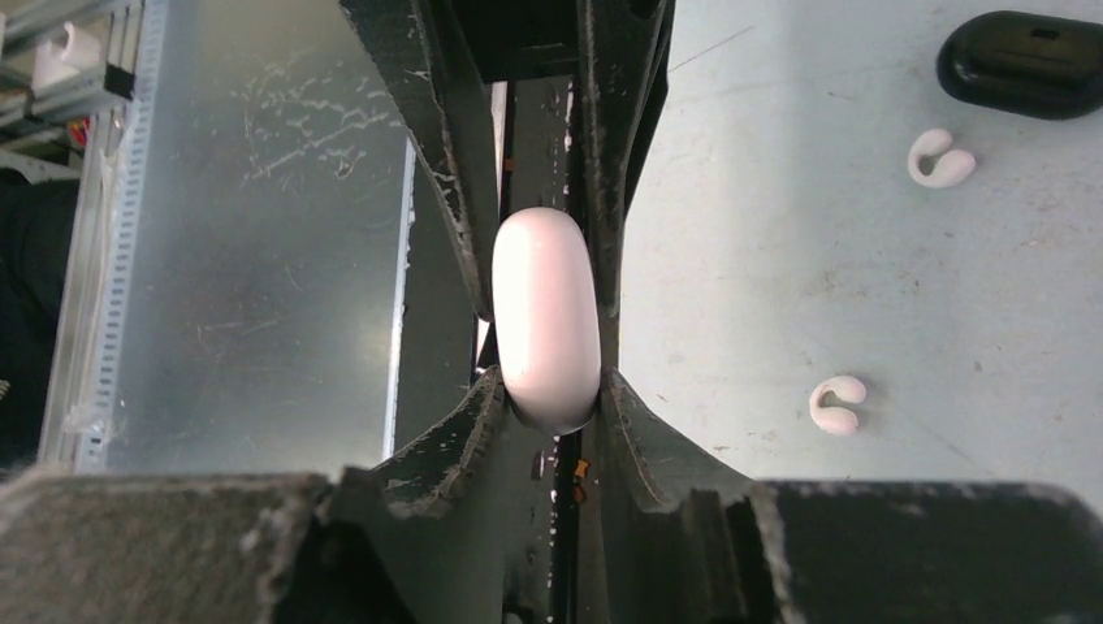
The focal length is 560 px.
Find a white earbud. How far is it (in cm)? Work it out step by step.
Pixel: (955, 165)
Opposite edges: (916, 141), (958, 182)
Span in pixels = sqrt((958 - 916)**2 + (182 - 141)**2) = 59 px
Physical span ~ 2.6 cm
Depth = focal length * physical span / span in pixels = 560 * 2.6 / 59 = 24.7 cm
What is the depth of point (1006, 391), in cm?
23.8
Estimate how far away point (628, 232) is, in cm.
32.3
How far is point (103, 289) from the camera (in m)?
0.558
